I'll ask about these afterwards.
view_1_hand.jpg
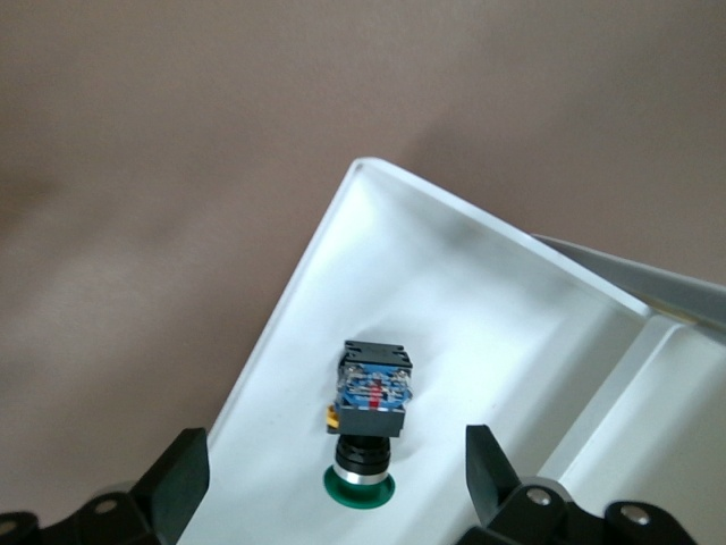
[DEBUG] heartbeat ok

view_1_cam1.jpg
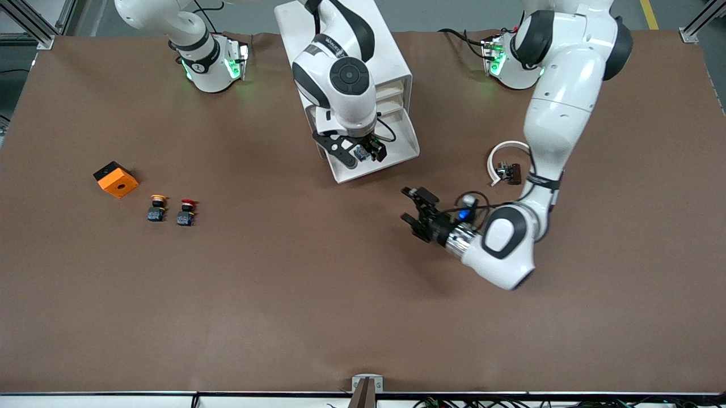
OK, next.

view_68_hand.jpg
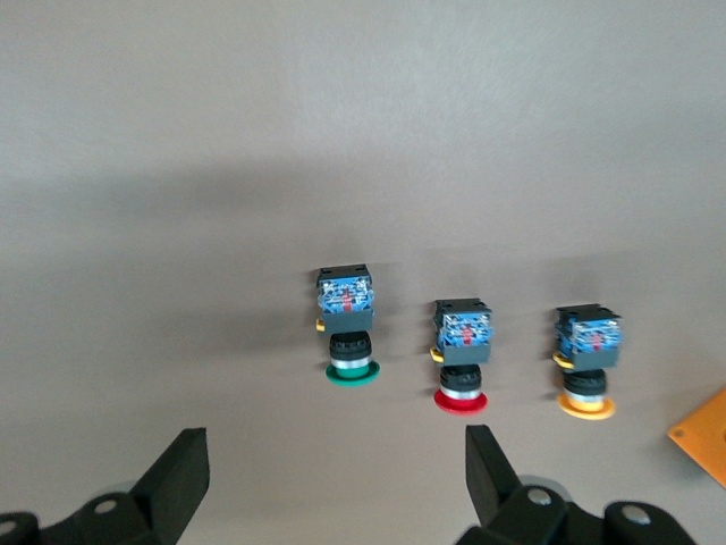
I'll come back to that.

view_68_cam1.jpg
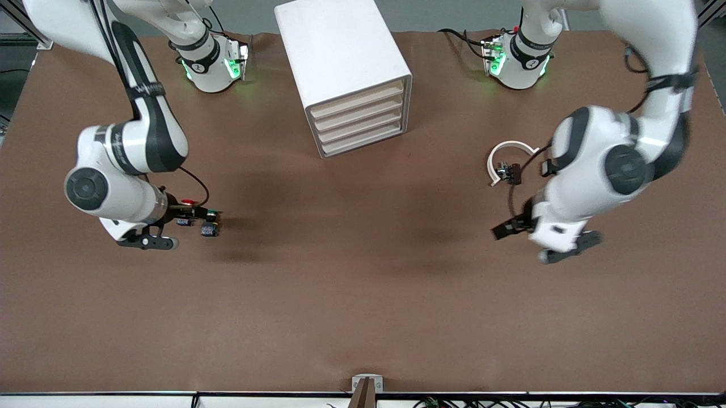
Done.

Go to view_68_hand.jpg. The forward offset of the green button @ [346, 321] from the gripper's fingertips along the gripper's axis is 12 cm.
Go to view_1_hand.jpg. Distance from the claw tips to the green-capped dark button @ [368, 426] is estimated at 6 cm.
